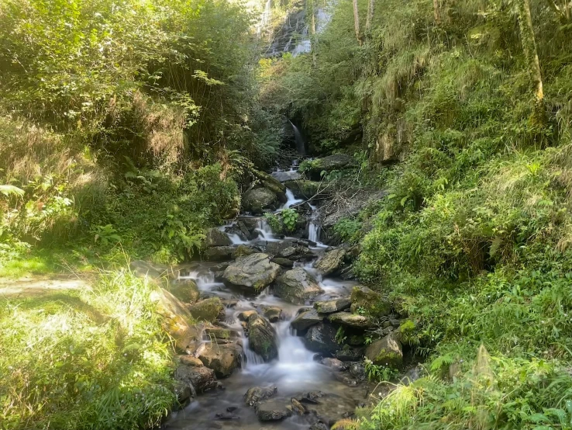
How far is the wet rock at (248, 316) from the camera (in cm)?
681.8
